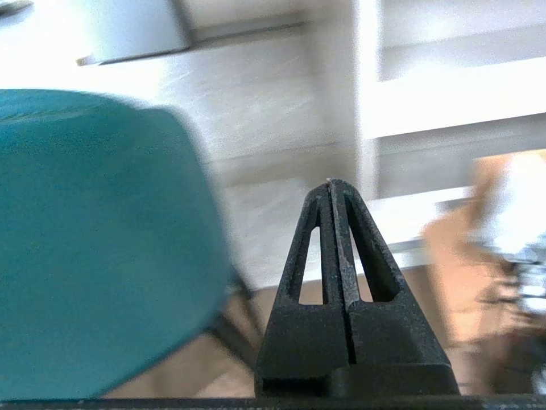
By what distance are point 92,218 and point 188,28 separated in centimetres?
233.5

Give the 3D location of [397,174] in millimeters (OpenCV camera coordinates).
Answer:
(392, -96, 1130)

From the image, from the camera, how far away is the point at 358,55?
568mm

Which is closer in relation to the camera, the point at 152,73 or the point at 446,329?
the point at 446,329

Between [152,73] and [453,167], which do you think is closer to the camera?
[453,167]

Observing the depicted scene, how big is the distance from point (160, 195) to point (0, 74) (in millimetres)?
2870

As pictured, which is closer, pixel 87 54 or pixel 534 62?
pixel 534 62

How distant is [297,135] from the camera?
1.502 metres

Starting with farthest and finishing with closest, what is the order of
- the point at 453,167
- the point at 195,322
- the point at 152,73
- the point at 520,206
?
the point at 152,73 → the point at 453,167 → the point at 520,206 → the point at 195,322

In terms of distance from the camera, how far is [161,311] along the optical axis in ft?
1.034

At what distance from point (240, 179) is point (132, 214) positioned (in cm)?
115.6

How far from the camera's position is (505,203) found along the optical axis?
0.665 meters

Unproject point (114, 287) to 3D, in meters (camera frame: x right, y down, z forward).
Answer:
(-0.110, 0.058, 0.264)

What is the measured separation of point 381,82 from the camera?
82.0cm

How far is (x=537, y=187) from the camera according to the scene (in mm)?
536

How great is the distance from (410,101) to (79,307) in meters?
0.712

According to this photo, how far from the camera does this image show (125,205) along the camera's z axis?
0.233 m

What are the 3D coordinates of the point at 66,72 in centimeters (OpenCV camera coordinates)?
(-124.1, -79.9, 230.2)

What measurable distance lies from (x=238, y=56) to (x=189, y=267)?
197.8 cm

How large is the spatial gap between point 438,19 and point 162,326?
0.952 metres

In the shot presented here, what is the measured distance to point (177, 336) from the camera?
1.161ft

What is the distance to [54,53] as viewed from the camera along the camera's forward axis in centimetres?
254.2

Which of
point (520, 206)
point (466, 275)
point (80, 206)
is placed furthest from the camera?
point (466, 275)
